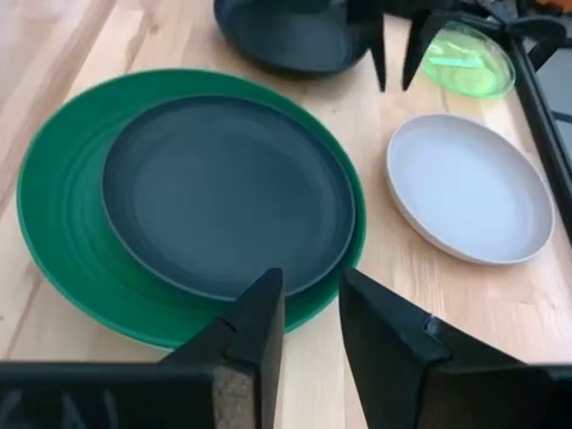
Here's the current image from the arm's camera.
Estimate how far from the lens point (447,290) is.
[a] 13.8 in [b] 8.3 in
[a] 13.8 in
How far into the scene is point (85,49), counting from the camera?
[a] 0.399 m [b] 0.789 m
[a] 0.399 m
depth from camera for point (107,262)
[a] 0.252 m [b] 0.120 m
[a] 0.252 m
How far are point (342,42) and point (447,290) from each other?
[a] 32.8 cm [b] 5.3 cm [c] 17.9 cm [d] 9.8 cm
[a] 32.8 cm
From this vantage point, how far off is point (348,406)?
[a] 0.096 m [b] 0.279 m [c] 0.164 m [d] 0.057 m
[b] 0.279 m
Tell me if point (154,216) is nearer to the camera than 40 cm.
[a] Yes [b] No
[a] Yes
